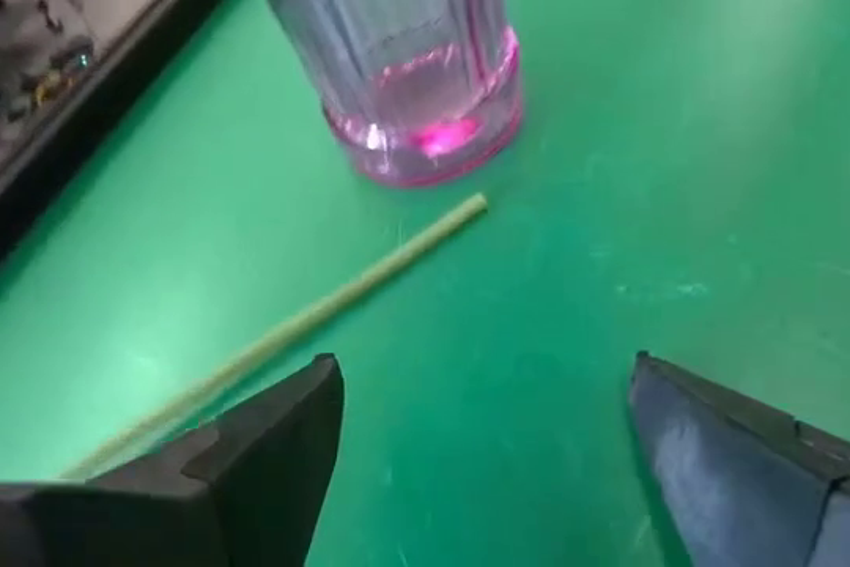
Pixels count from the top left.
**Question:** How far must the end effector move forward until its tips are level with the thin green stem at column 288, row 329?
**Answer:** about 1.4 inches

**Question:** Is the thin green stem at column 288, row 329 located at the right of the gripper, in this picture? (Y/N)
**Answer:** N

